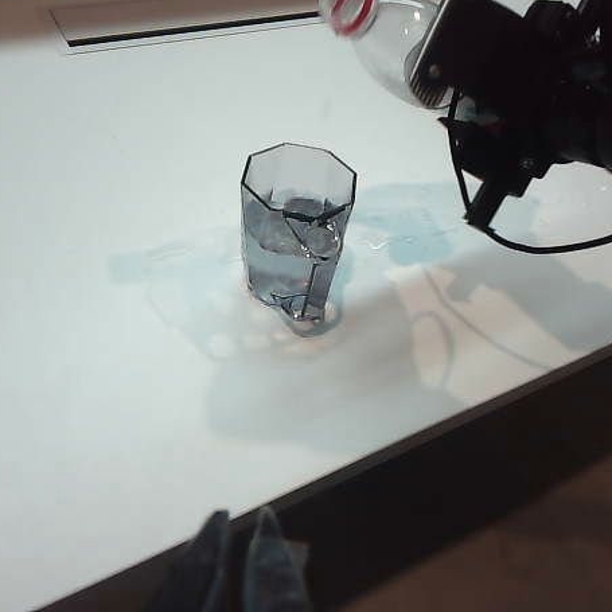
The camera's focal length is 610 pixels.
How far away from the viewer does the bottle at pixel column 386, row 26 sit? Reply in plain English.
I'd estimate 15 in.

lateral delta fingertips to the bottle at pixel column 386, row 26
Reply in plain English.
That's 2 in right.

